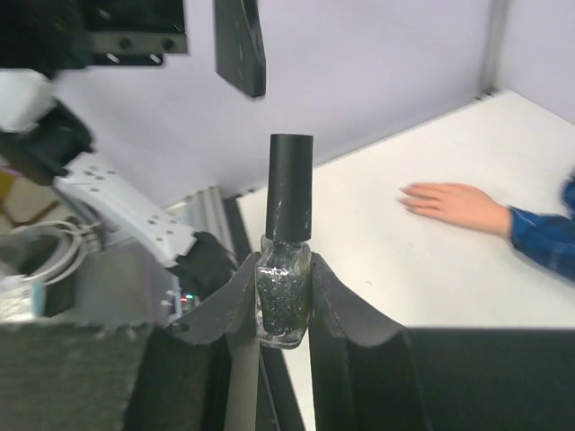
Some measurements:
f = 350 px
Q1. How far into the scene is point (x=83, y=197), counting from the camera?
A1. Around 46.0 centimetres

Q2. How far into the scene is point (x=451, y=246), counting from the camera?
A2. Around 59.5 centimetres

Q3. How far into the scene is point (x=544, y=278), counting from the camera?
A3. Around 51.9 centimetres

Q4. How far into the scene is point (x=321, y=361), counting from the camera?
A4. Around 8.9 centimetres

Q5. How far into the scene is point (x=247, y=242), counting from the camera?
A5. Around 71.9 centimetres

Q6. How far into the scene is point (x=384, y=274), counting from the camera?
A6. Around 59.2 centimetres

